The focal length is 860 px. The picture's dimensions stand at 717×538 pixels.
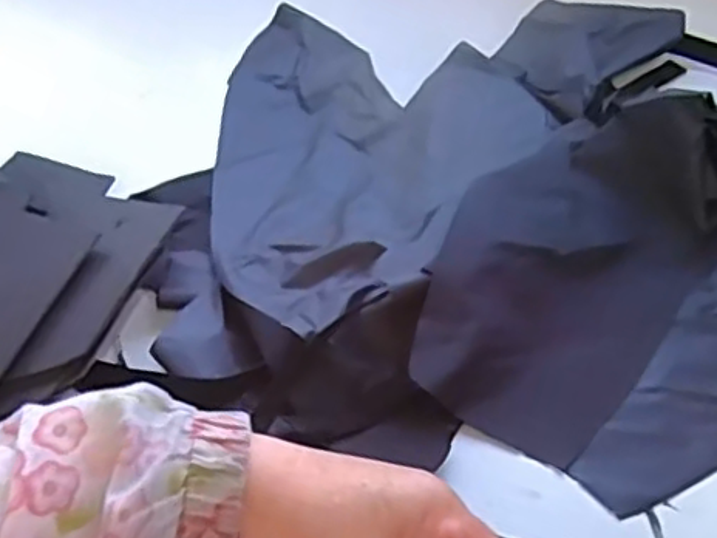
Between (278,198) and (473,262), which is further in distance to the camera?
(278,198)

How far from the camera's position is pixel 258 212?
650 mm

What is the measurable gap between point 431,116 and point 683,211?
0.698ft

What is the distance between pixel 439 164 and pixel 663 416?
251mm

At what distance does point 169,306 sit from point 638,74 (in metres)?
0.458

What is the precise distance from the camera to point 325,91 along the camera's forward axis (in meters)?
0.736

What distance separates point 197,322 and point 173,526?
0.290 m

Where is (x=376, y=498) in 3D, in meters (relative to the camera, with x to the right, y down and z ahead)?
(0.007, 0.085, 0.319)

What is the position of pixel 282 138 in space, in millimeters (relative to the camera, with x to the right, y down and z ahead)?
(-62, -106, 705)

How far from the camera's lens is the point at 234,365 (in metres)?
0.561

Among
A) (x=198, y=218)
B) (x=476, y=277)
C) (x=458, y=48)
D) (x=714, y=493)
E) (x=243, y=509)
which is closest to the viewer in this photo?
(x=243, y=509)

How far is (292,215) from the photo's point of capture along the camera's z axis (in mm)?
650

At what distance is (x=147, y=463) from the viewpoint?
297 millimetres

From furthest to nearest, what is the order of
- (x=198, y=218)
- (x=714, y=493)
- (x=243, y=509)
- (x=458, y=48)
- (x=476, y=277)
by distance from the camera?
(x=458, y=48)
(x=198, y=218)
(x=476, y=277)
(x=714, y=493)
(x=243, y=509)

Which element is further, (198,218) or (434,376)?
(198,218)

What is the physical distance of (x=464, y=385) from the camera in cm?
55.4

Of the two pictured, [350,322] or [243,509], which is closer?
[243,509]

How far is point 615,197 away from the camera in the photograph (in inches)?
24.85

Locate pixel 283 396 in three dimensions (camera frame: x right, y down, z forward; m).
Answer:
(-0.048, 0.082, 0.555)

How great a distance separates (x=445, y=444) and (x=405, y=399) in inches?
1.89

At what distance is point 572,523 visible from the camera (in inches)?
20.34

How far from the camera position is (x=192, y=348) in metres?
0.560

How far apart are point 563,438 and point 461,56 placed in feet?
1.166
